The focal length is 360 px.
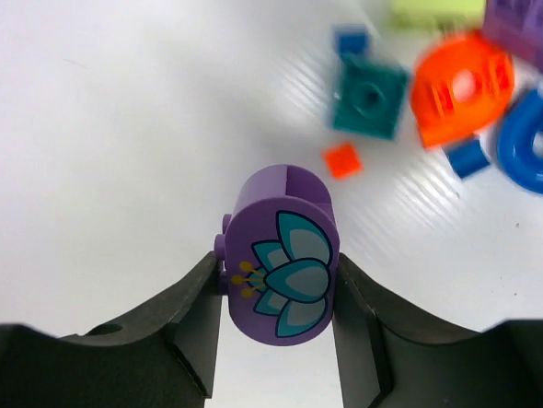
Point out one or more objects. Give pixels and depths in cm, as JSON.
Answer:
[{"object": "purple brick", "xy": [280, 262], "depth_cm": 11.9}]

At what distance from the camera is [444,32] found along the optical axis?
174 mm

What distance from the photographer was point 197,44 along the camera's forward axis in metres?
0.198

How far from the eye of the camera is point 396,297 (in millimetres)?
96

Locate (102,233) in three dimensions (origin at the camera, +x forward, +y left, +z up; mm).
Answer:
(244, 113, -20)

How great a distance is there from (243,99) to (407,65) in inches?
3.45

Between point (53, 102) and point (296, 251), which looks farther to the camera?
point (53, 102)

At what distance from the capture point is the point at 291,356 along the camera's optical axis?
0.244 meters

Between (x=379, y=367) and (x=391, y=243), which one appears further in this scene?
(x=391, y=243)

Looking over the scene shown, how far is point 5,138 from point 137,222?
101 millimetres

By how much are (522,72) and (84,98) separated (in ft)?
0.784

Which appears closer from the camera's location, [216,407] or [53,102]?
[53,102]

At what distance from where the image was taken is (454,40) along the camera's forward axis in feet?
0.549

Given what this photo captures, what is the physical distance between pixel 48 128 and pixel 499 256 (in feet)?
0.921

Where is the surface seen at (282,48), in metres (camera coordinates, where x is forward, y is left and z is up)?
(0.191, -0.006, 0.081)

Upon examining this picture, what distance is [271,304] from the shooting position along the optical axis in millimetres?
125

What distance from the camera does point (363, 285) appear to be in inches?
4.15

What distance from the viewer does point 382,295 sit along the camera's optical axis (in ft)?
0.321
